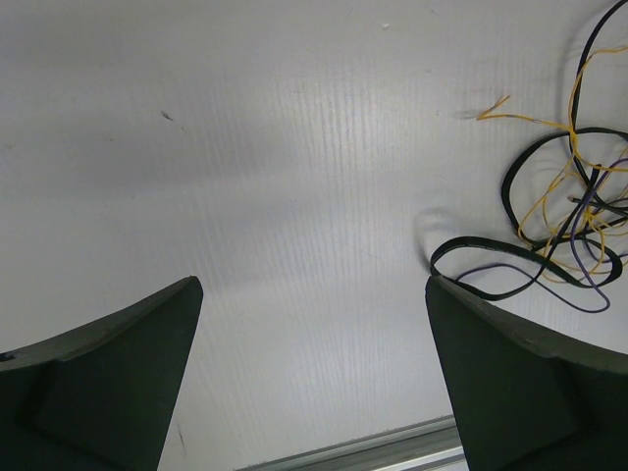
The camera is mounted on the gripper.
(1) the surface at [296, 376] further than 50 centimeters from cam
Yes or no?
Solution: no
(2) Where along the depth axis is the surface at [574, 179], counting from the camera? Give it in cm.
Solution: Its depth is about 27.7 centimeters.
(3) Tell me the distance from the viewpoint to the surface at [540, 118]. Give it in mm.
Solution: It's about 258 millimeters away.
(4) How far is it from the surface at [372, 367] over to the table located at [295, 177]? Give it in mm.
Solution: The distance is about 164 millimeters.
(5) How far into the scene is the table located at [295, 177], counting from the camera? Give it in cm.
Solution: I'd estimate 24.5 centimeters.
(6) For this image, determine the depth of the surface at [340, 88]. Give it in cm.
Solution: It's 23.1 centimeters away.
